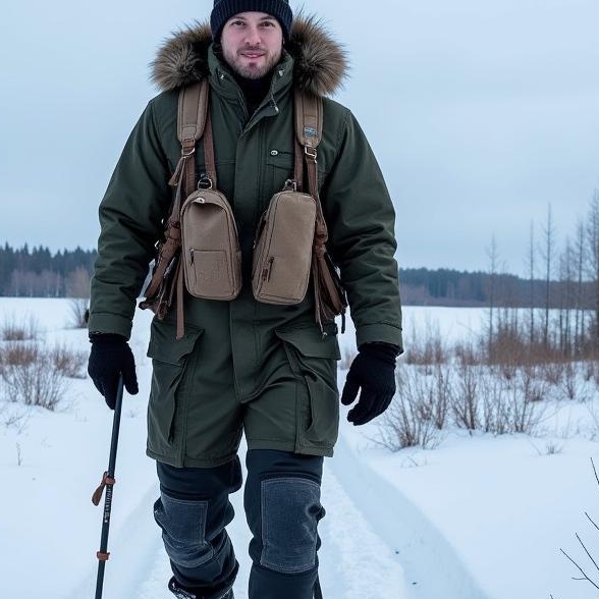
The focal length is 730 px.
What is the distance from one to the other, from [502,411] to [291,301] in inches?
208

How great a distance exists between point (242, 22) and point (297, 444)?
1363 millimetres

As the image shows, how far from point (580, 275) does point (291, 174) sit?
1301 inches

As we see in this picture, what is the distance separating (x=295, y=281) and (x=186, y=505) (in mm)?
839

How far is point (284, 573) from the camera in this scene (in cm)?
220

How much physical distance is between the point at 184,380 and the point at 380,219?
32.6 inches

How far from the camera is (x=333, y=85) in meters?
2.44

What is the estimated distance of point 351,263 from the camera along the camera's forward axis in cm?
243

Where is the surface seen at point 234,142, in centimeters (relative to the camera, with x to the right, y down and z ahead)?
(-21, -50, 234)

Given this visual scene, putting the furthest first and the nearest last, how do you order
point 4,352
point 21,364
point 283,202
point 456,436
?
point 4,352, point 21,364, point 456,436, point 283,202

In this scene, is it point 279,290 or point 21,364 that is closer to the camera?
point 279,290

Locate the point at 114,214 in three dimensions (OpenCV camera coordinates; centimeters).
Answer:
(-63, -29, 244)

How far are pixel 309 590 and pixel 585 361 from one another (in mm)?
13178

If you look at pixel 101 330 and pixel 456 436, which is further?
pixel 456 436

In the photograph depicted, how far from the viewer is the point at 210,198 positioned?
2182mm

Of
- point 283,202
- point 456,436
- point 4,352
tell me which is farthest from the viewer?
point 4,352

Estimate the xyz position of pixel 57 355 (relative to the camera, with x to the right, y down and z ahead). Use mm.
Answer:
(-4434, 1014, 12969)

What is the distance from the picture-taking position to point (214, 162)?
2.32 metres

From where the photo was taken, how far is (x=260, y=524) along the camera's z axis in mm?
2223

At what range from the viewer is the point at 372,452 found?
6986mm

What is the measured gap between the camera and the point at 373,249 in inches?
94.8

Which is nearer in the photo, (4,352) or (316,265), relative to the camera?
(316,265)

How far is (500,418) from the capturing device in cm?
711
